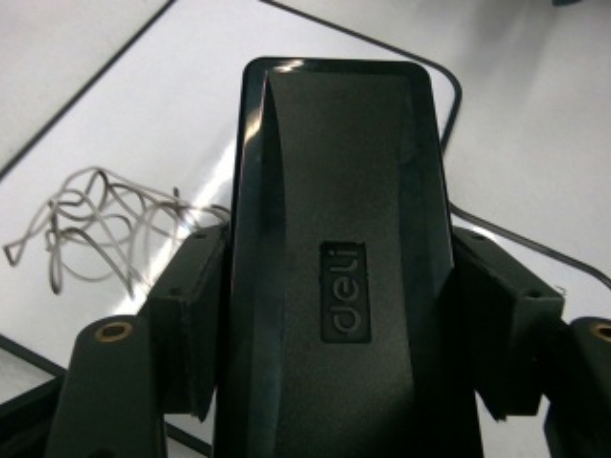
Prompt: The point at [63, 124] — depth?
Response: about 17.8 centimeters

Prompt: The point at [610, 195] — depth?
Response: about 19.6 centimeters

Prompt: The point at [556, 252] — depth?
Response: about 17.5 centimeters

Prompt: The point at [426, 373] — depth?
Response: about 7.1 centimeters

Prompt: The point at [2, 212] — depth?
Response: about 15.7 centimeters

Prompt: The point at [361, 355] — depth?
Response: about 7.1 centimeters

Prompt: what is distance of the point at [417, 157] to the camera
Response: about 8.7 centimeters

